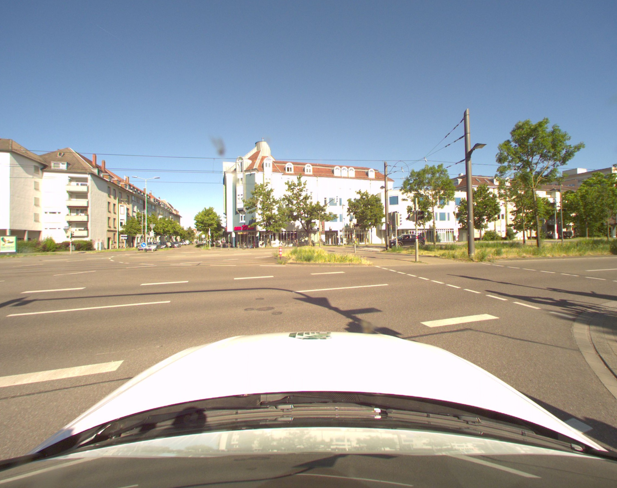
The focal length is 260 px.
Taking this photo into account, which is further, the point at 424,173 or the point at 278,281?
the point at 424,173

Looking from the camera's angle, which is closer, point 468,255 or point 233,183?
point 468,255

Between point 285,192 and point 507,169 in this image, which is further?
point 285,192

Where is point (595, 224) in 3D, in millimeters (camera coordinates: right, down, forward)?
(54519, -3654, 49406)

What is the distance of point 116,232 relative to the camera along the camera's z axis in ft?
189

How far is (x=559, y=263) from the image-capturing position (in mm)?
12617

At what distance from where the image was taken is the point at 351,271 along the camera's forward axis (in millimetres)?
11004

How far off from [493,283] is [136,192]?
8819 cm

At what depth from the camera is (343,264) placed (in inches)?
511

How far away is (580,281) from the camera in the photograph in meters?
8.29

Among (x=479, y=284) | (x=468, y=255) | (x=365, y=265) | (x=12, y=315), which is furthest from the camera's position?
(x=468, y=255)

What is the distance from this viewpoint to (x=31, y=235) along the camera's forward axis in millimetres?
43547

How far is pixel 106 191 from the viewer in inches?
2070

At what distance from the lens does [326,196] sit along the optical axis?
172ft

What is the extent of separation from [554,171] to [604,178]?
65.9 metres

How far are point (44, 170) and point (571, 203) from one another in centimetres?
9296

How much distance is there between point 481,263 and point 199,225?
5585cm

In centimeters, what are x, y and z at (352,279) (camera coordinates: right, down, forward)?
(149, 120, 891)

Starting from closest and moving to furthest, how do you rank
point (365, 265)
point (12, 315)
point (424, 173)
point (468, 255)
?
1. point (12, 315)
2. point (365, 265)
3. point (468, 255)
4. point (424, 173)

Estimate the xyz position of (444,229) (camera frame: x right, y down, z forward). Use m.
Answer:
(28.96, -3.07, 55.15)

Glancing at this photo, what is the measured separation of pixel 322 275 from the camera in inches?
394

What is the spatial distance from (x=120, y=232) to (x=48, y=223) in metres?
10.5

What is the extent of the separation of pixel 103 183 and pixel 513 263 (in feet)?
216
